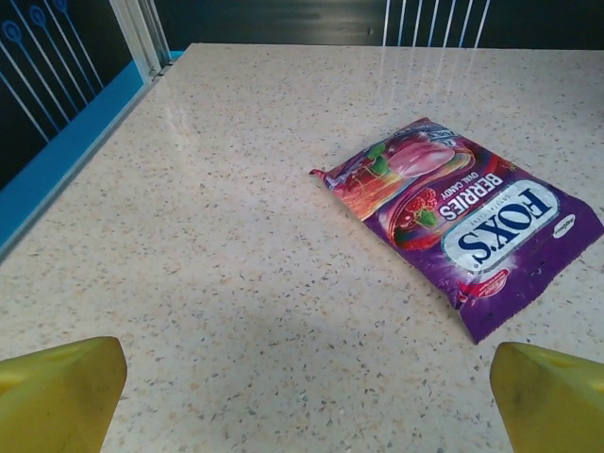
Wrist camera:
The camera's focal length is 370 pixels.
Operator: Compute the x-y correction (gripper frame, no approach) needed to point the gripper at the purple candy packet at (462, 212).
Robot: right by 10.1 cm, then down by 2.8 cm
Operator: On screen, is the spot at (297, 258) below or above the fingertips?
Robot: above
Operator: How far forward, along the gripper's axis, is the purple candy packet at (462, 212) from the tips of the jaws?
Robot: ~15.1 cm
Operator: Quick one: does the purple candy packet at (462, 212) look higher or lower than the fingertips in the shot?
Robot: higher
